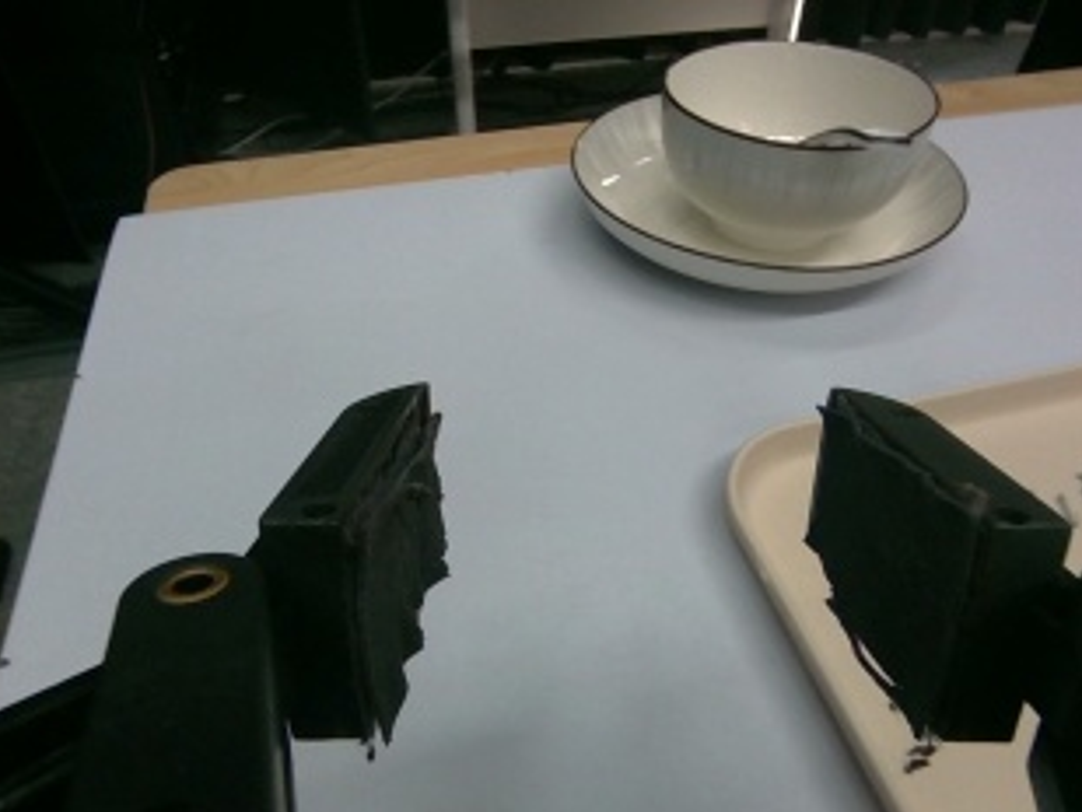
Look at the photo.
Of the matching plate at column 828, row 271 and the cream bowl at column 796, row 120, the one in front from the camera's view is the matching plate.
The width of the cream bowl at column 796, row 120 is 10.1 cm.
